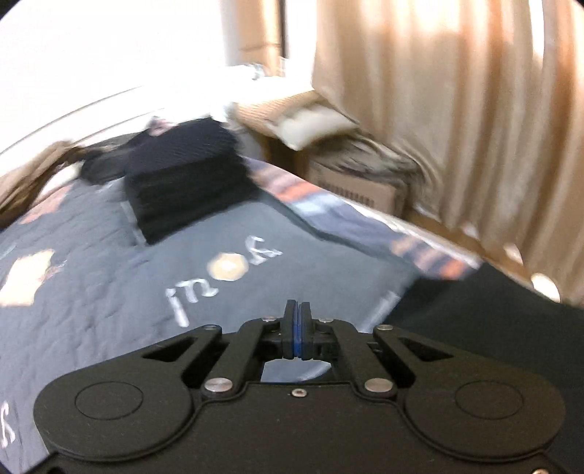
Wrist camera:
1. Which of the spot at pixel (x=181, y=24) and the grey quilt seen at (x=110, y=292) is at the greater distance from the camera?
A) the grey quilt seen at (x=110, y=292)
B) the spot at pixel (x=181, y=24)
B
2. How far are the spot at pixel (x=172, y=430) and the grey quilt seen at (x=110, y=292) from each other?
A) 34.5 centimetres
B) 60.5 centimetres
A
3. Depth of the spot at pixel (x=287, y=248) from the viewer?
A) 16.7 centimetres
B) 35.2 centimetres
B
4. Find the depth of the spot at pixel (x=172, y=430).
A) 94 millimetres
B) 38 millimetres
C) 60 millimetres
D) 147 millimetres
B
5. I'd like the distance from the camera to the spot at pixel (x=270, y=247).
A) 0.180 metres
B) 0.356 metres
B
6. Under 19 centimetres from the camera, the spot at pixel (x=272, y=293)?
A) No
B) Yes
A
